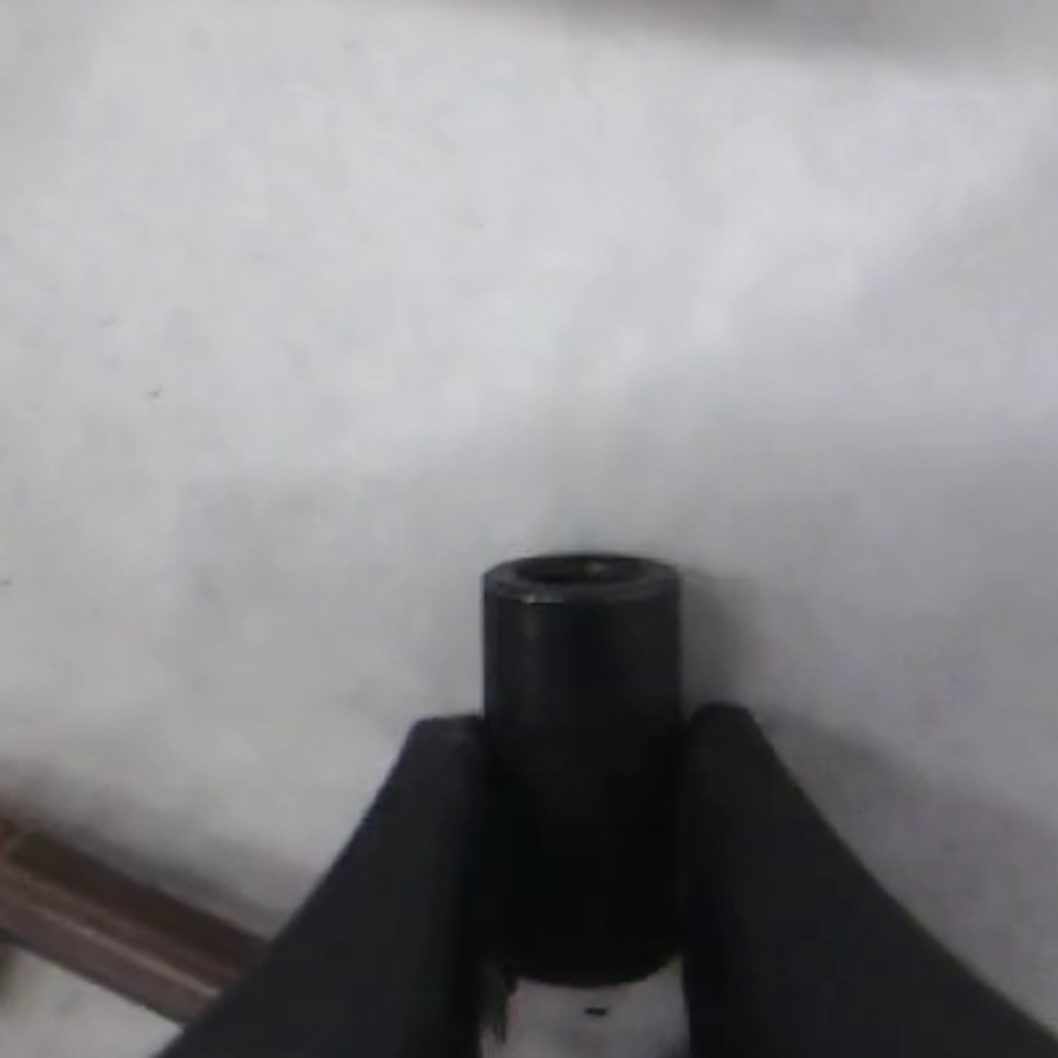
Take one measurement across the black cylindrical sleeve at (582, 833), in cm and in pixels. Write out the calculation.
Real size ≈ 3.6 cm
Opposite edges: (582, 554), (582, 985)
Size in pixels = 985 − 554 = 431 px
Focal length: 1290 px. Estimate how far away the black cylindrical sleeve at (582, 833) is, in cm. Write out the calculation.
Depth = focal length × real size ÷ size in pixels = 1290 × 3.6 ÷ 431 = 10.8 cm
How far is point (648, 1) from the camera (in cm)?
11.7
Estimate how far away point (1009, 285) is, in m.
0.113
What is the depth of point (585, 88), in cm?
11.7
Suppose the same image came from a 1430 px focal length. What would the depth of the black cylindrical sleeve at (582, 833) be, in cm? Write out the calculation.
Depth = focal length × real size ÷ size in pixels = 1430 × 3.6 ÷ 431 = 11.9 cm
